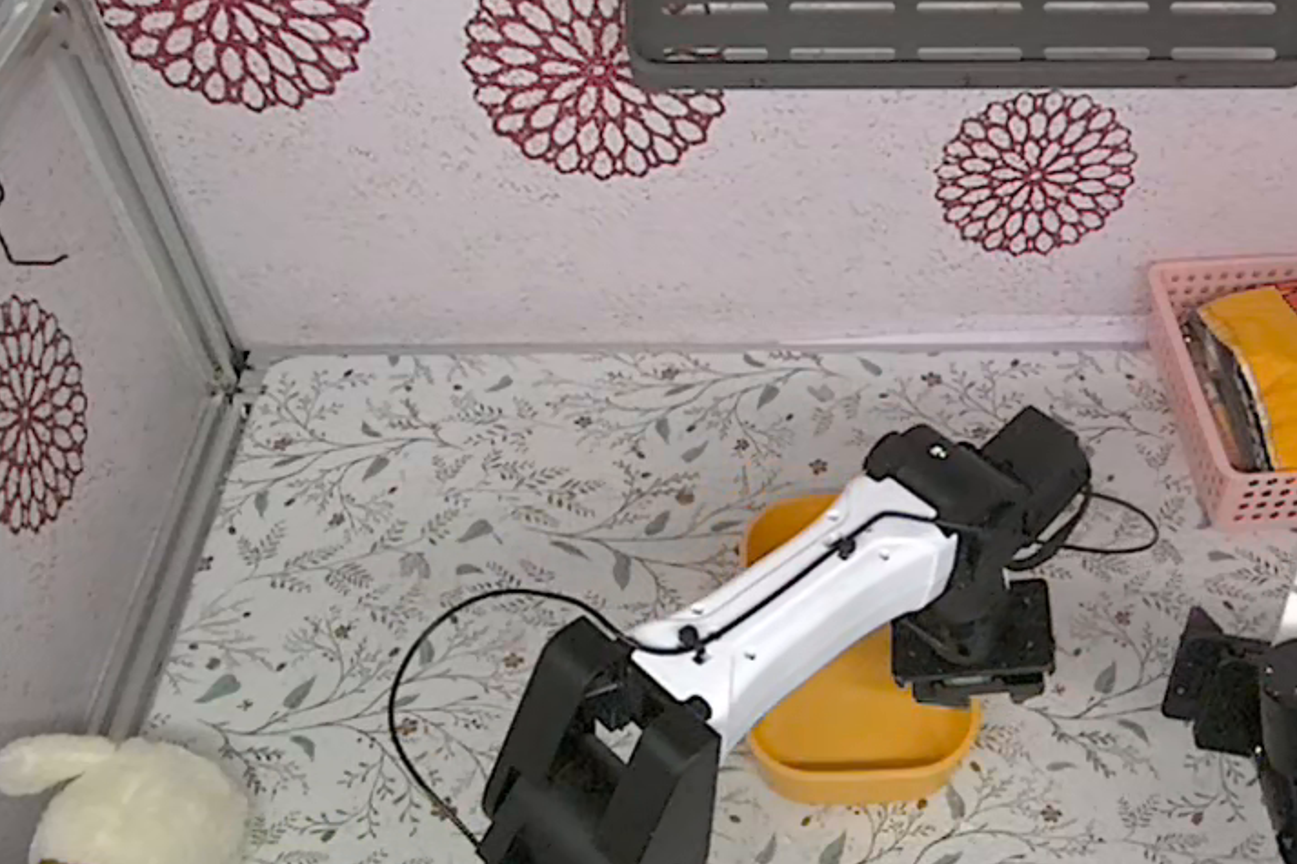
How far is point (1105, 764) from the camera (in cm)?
97.9
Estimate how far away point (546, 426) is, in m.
1.20
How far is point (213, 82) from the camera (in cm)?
106.9
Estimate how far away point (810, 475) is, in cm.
115.6
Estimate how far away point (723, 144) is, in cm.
112.7
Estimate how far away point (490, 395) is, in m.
1.22
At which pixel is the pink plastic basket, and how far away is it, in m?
(1234, 495), 1.070 m
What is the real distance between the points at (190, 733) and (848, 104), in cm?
70.0
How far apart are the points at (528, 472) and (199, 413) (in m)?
0.35
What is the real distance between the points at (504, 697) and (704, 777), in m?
0.47
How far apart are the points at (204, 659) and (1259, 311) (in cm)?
90.5
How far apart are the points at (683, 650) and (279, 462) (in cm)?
70.3
